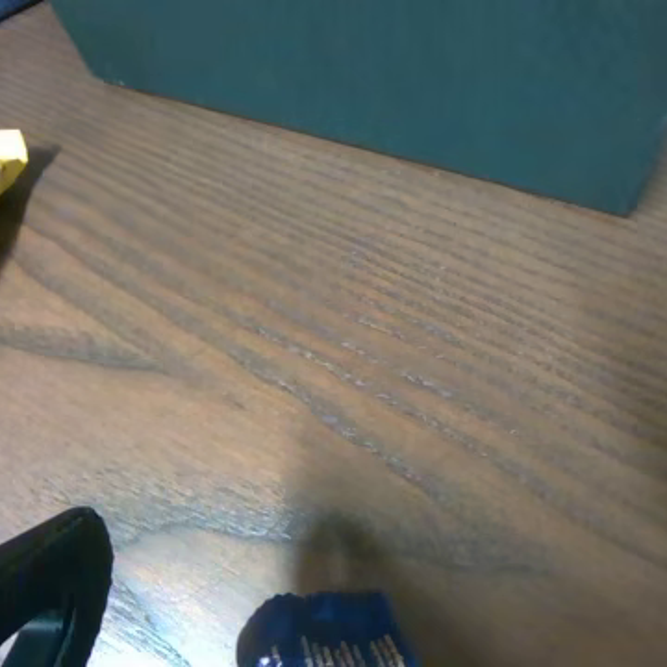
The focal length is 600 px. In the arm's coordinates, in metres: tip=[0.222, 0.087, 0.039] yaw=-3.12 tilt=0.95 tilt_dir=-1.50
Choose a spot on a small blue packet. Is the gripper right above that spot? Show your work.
Small blue packet: at (328, 629)
Spot straight below the gripper: (409, 590)
Error right in the picture ≈ -0.015 m
Error up in the picture ≈ -0.010 m
Picture right, in the arm's axes = (cos(yaw), sin(yaw)) = (cos(-3.12), sin(-3.12)) = (-1.000, -0.022)
Picture up, in the arm's axes = (-sin(yaw), cos(yaw)) = (0.022, -1.000)
Move = error right × picture right + error up × picture up = -0.015 × (-1.000, -0.022) + (-0.010) × (0.022, -1.000) = (0.015, 0.010) m
New position = tip + move = (0.222, 0.087) + (0.015, 0.010) = (0.237, 0.097) m
Length of the move = √(0.015² + 0.010²) = 0.018 m
Lined up (within 0.02 m)? 0.018 < 0.02, so yes
